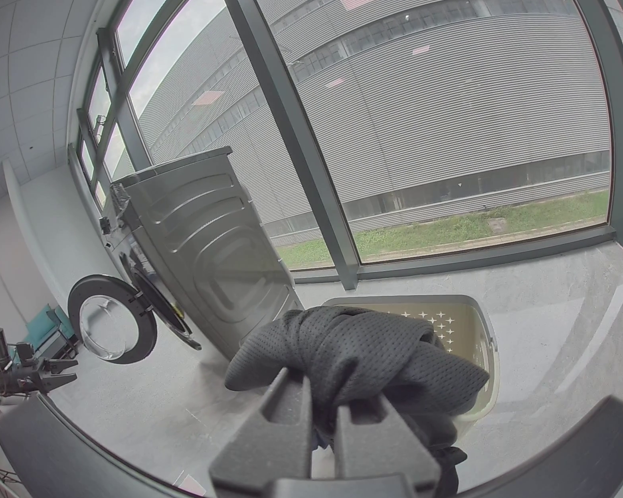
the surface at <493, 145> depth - 60 cm
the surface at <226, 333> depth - 56 cm
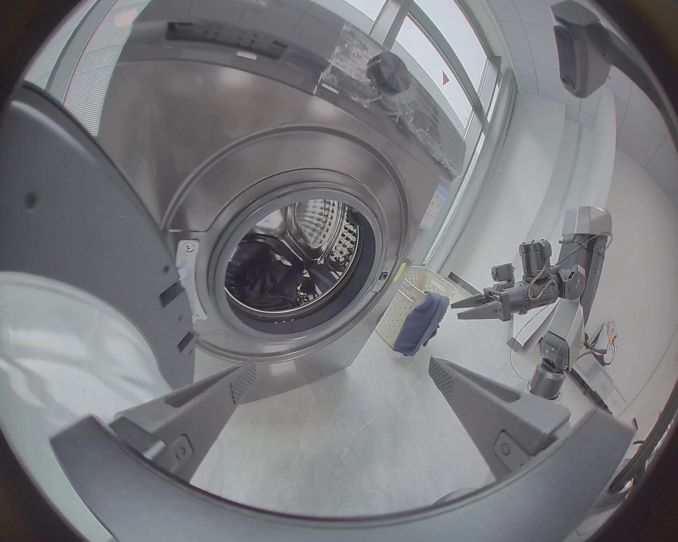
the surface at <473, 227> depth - 188 cm
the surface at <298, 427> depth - 44 cm
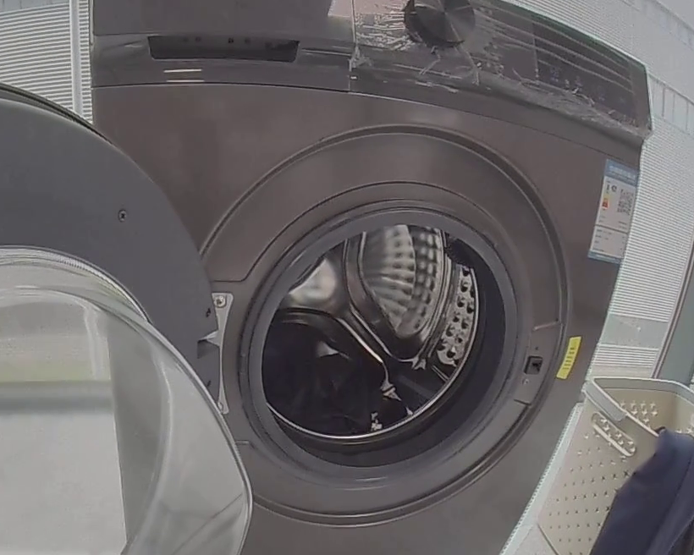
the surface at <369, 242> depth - 75 cm
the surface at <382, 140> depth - 42 cm
